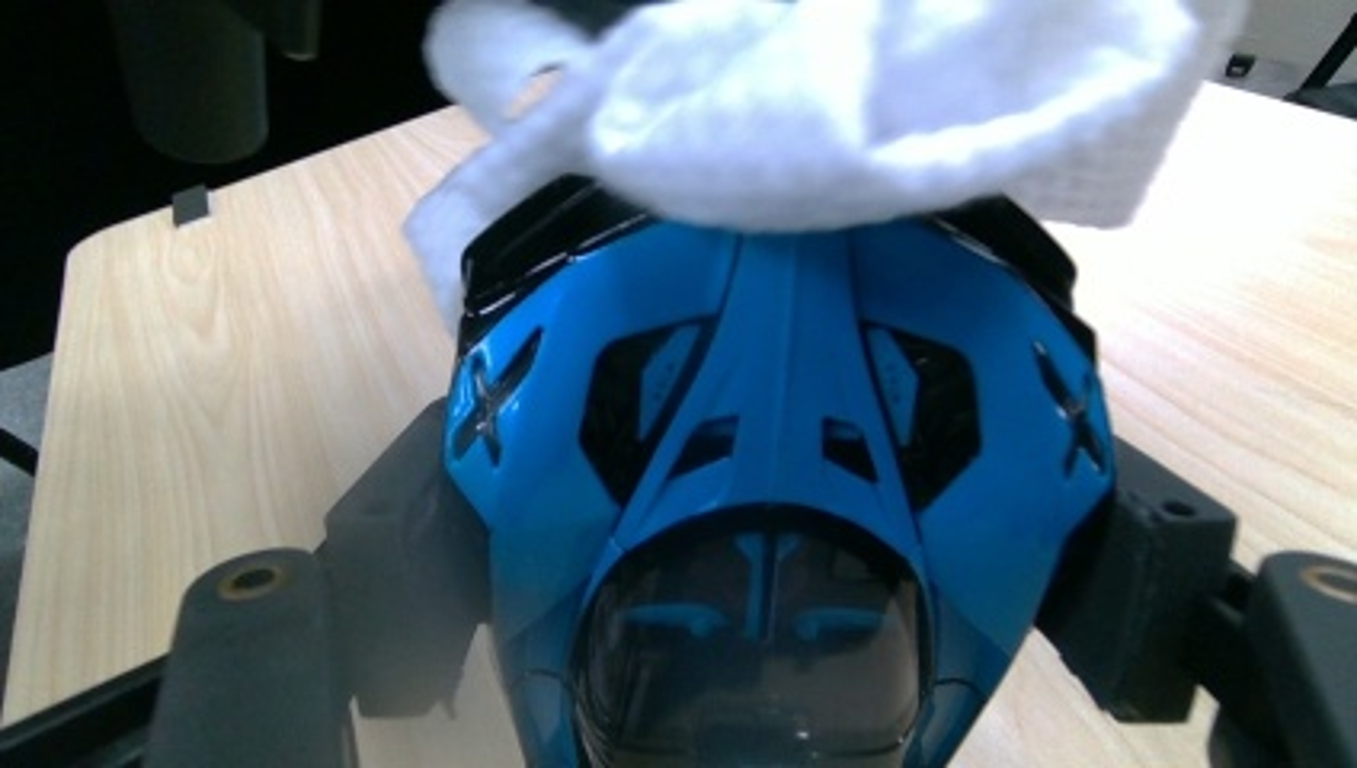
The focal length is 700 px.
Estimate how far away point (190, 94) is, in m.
0.130
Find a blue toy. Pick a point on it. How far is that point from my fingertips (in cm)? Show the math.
Where the fingertips would meet: pixel (731, 436), depth: about 11.2 cm
Blue toy: pixel (769, 465), depth: about 6.5 cm
Ahead = object depth - fingertip depth = 6.5 - 11.2 = -4.7 cm
Right of the fingertips: about 0.0 cm
Down from the fingertips: about -0.1 cm
Straight-line distance = sqrt(ahead^2 + right^2 + down^2) = sqrt((-4.7)^2 + 0.0^2 + (-0.1)^2) = 4.7 cm
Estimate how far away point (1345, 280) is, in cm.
26.4
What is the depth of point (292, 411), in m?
0.291
